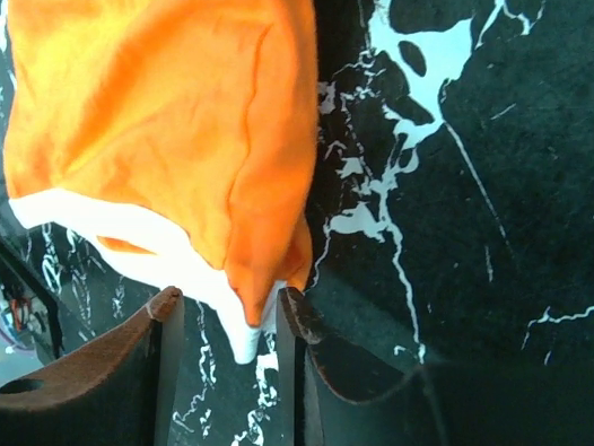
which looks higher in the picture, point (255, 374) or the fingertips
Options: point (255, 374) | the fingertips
the fingertips

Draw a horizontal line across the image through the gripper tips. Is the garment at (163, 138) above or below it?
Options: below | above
above

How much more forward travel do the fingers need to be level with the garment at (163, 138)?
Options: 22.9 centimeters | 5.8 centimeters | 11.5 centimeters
5.8 centimeters

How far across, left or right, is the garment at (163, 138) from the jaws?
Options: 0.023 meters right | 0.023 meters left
0.023 meters left

